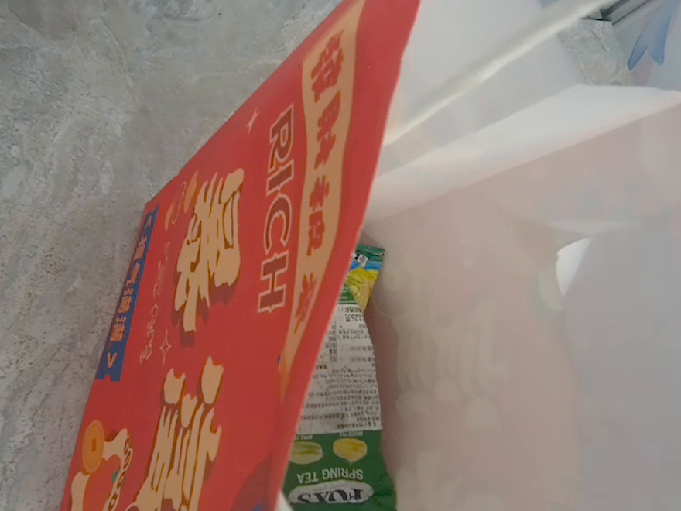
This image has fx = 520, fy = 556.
depth check: the point at x=235, y=411 beyond the green tea packet @ x=339, y=418? Return a boolean.
false
depth check: the point at x=331, y=372 beyond the point at x=625, y=10? Return a boolean.
false
depth check: the point at x=642, y=29 beyond the point at x=98, y=249? Return a boolean.
true
depth check: the point at x=119, y=234 beyond the point at x=306, y=139? Return a boolean.
true
What distance separates the green tea packet @ x=339, y=418 from the point at x=119, y=234? Answer in cm. Number only.
18.0
Give an estimate of the distance between the point at x=331, y=372 and the point at x=306, y=139. Answer in cm. Number only.
16.5
how far is the point at x=625, y=10 from the point at x=642, y=29 in real life
Answer in cm. Number only.
3.8
